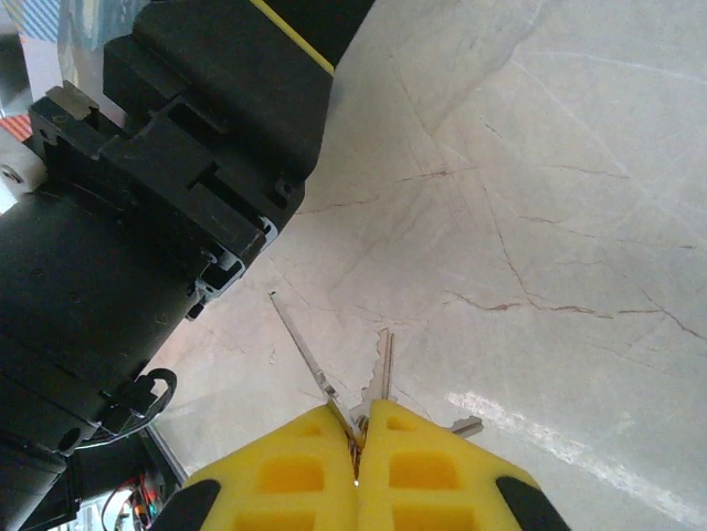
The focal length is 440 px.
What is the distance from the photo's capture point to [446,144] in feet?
0.529

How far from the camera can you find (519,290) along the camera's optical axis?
142mm

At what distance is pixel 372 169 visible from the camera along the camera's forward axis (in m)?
0.192

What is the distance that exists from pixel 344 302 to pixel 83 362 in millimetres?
125

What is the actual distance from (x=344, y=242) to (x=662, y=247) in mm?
129

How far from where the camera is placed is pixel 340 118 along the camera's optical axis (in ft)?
0.677

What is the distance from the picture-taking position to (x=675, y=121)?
109 mm

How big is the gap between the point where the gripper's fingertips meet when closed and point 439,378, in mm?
84

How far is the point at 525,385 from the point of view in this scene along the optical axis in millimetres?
143

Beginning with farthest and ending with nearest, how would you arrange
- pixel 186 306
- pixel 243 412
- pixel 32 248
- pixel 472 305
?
pixel 243 412 → pixel 472 305 → pixel 186 306 → pixel 32 248

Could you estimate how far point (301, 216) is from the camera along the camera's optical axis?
0.236 meters

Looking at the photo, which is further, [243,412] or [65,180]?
[243,412]

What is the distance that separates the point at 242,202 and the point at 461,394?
0.107 meters

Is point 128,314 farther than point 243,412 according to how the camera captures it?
No

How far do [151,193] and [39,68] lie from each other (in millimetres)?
699

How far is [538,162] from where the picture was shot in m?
0.135

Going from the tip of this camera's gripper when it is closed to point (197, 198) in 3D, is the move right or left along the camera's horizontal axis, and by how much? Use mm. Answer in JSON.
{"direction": "left", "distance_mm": 37}

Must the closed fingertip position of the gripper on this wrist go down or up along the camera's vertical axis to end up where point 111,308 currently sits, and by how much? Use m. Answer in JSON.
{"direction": "up", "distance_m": 0.025}

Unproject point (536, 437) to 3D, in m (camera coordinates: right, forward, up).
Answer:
(0.061, 0.141, -0.056)

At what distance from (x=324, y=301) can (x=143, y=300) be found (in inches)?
4.62

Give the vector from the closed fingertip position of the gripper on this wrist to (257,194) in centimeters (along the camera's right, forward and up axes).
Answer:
(-2.5, 2.1, 5.4)

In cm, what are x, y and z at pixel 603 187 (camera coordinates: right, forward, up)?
(7.2, 12.2, 2.2)

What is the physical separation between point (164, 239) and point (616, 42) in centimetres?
13.4

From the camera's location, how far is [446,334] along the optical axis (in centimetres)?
16.6

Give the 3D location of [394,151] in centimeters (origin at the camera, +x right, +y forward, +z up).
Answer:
(1.9, 18.1, 4.8)

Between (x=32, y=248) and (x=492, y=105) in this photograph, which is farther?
(x=492, y=105)

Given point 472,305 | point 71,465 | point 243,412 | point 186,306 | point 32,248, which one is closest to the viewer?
point 32,248
